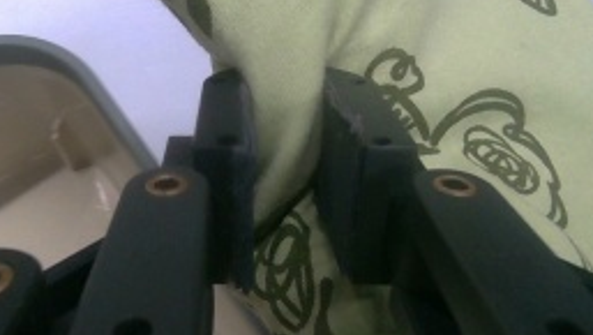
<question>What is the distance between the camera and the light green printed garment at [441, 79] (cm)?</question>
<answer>13.7 centimetres</answer>
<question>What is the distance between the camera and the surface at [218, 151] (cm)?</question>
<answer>8.2 centimetres</answer>
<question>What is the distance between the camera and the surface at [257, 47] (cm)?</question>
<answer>10.1 centimetres</answer>
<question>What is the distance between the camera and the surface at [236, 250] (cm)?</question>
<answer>8.9 centimetres</answer>
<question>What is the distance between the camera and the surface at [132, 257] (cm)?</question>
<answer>6.3 centimetres</answer>
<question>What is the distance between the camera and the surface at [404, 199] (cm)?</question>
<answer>8.5 centimetres</answer>
